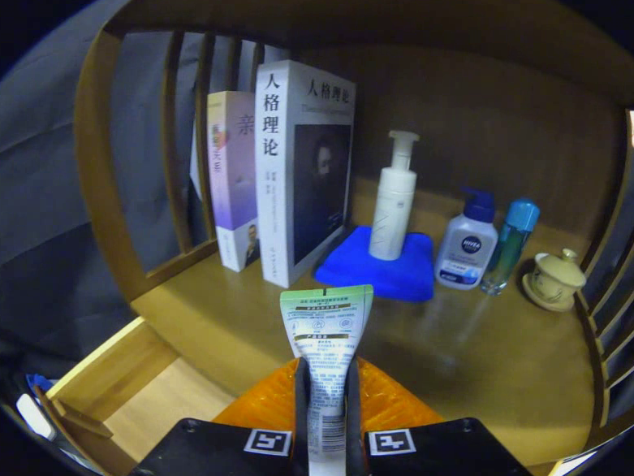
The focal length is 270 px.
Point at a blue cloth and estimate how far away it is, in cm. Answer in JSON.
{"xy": [399, 278], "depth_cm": 28.7}
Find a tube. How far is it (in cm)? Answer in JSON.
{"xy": [323, 312], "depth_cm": 14.1}
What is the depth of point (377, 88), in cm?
31.1
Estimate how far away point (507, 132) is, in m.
0.26
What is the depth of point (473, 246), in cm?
26.3
